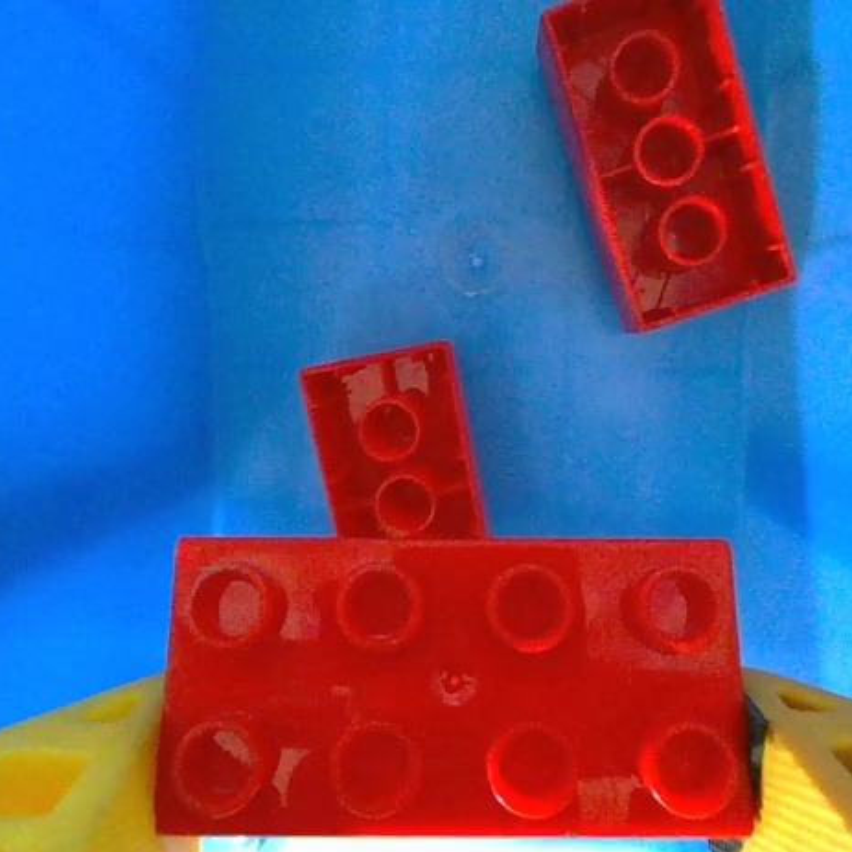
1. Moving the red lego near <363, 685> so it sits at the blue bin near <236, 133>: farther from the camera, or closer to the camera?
farther
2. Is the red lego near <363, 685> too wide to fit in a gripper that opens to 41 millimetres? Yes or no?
no
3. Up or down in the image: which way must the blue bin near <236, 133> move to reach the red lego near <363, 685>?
down
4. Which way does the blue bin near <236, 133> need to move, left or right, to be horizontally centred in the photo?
right
